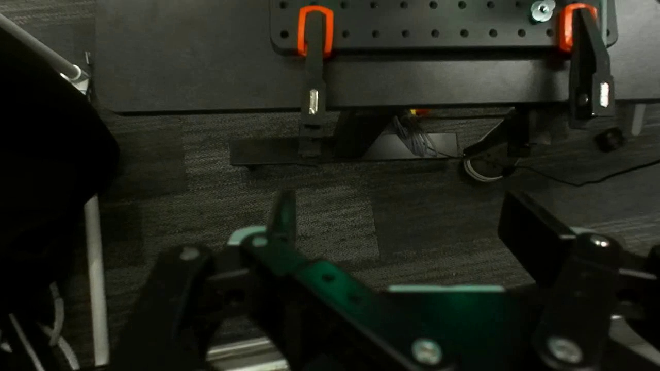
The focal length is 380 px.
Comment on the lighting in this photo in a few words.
Dim, with dark shadows.
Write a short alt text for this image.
A robot gripper seen from above a carpeted floor, beside a dark table with a perforated plate clamped to its edge.
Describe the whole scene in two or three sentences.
The view looks down past a dark gripper, out of focus at the bottom, toward a dark grey carpeted floor. Across the top is a dark table with a black perforated plate held at its edge by two black and orange clamps. A table leg base and some cables are visible below, and a black shape and a pale pole are on the left.
For my depth test, please say which of point (152, 235) and point (194, 277) is the farther object.
Of point (152, 235) and point (194, 277), the one farther from the camera is point (152, 235).
What distance separates the dark table located at (206, 62) from the camera?
Along the camera's viewing axis, the dark table located at (206, 62) is 14.2 in out.
Which sits further from the lens, point (92, 322) or point (545, 330)?
Of the pair point (545, 330) and point (92, 322), the one farther out is point (92, 322).
